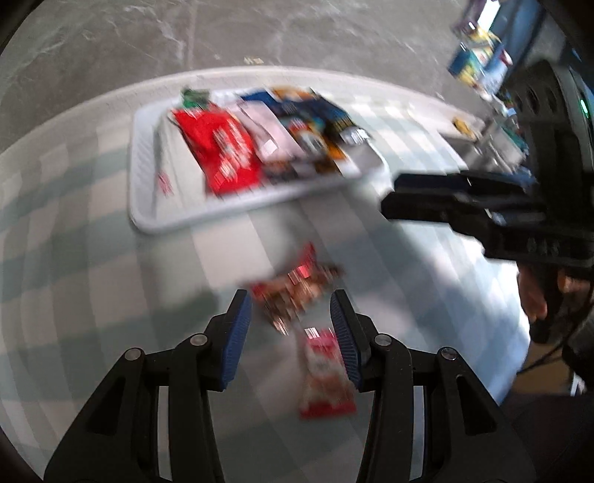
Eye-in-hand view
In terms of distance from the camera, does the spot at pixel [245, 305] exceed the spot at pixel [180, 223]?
Nope.
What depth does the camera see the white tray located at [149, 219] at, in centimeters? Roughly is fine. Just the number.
18
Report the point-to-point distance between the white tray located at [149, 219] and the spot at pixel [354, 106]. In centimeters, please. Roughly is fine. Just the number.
48
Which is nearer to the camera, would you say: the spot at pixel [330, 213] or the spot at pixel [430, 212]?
spot at pixel [430, 212]
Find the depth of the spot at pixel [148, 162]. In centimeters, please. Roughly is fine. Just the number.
23
